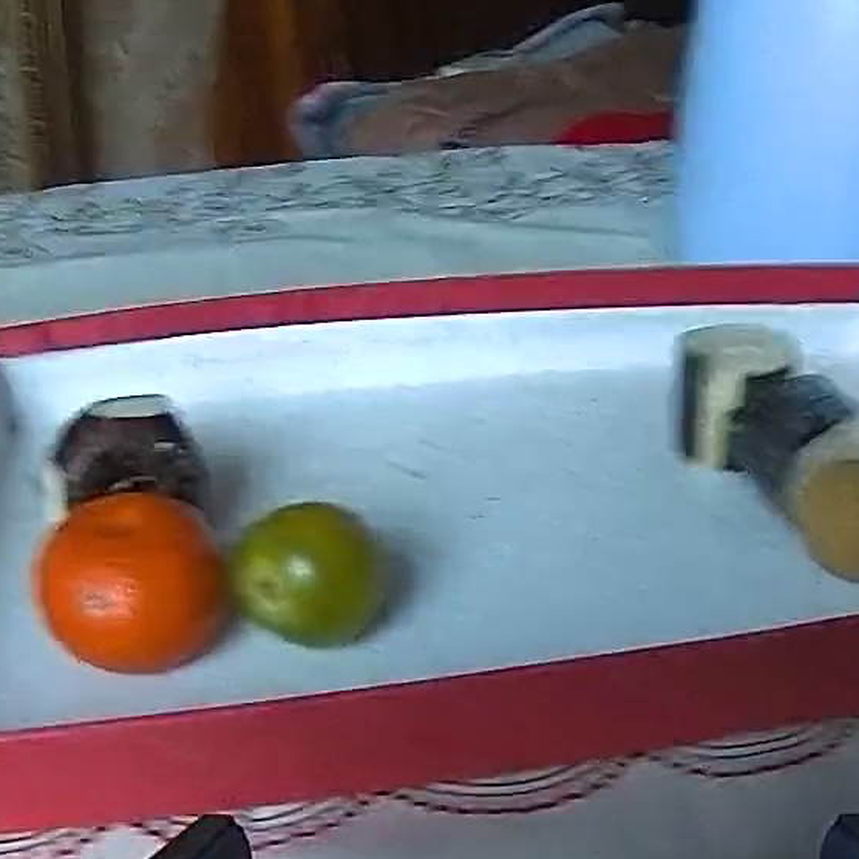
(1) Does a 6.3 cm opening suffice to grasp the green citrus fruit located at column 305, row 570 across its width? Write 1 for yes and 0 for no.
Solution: 1
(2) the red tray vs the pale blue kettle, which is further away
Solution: pale blue kettle
